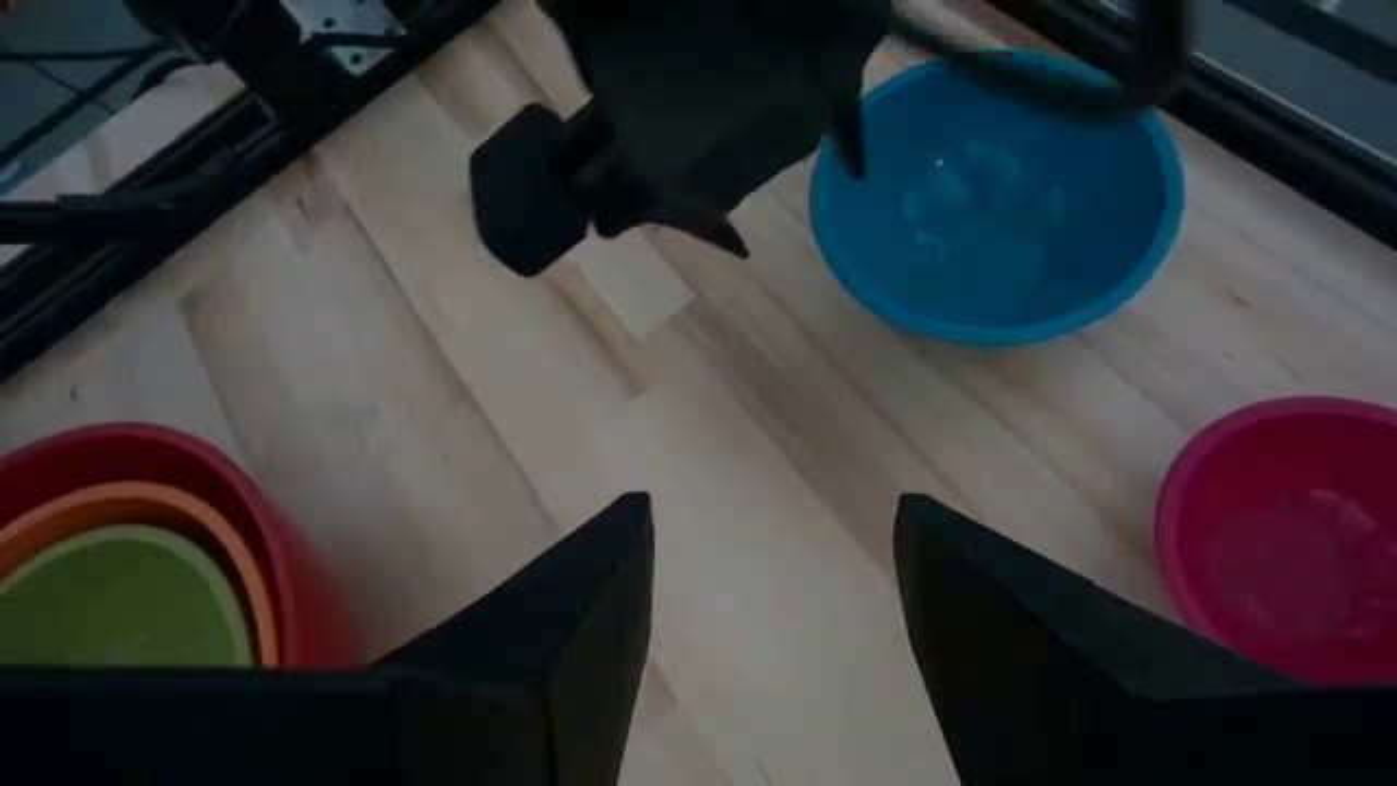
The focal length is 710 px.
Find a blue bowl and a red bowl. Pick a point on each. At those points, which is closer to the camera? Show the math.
Blue bowl: pixel (1000, 232), depth ≈ 35.5 cm
Red bowl: pixel (1278, 501), depth ≈ 28.6 cm
Compare the depths: 28.6 < 35.5
Closer to the camera: red bowl
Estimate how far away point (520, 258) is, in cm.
25.9
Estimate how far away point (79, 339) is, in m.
0.504
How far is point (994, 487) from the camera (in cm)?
32.6
